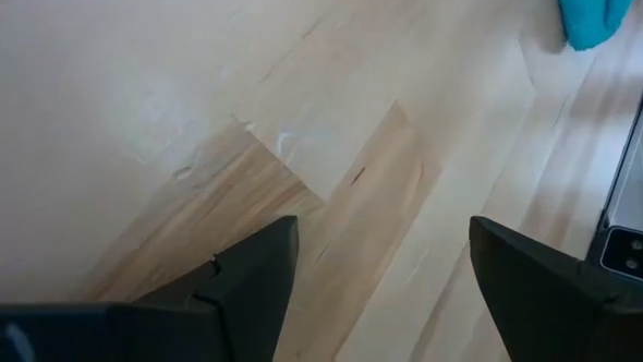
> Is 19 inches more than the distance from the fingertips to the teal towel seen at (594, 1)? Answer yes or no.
Yes.
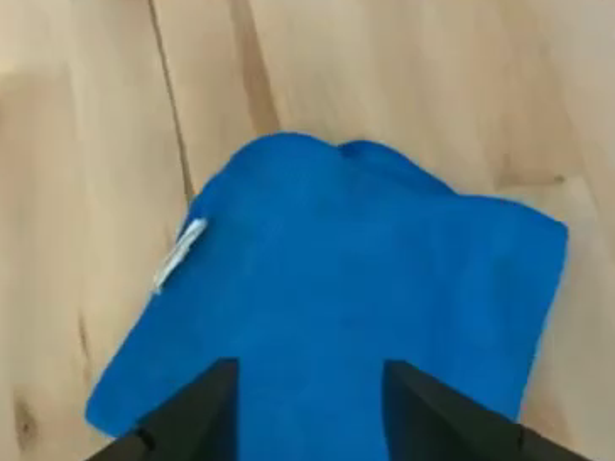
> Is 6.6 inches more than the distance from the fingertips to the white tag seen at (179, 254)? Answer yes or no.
Yes.
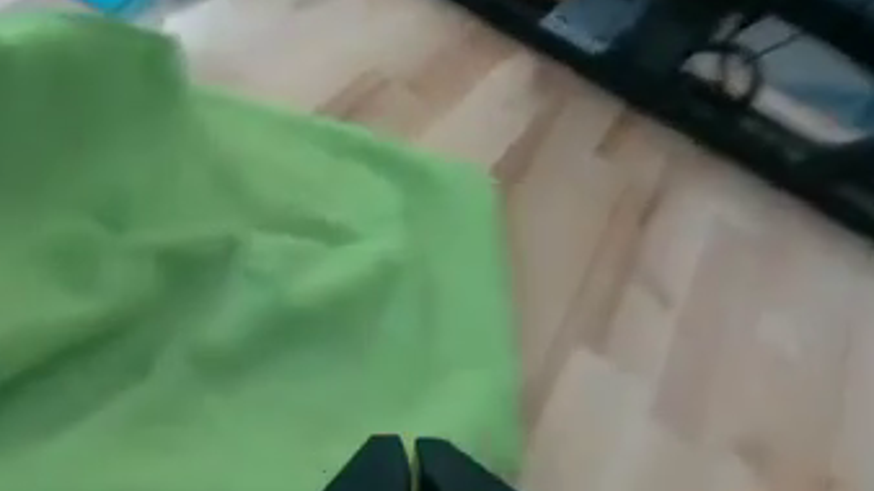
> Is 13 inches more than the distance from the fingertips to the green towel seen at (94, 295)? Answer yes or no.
Yes.
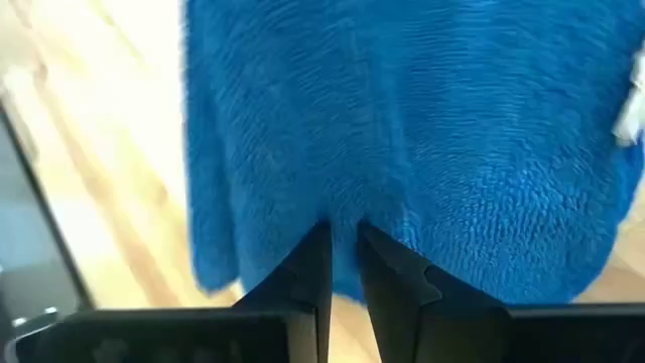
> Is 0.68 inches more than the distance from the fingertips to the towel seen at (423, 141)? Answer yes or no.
No.
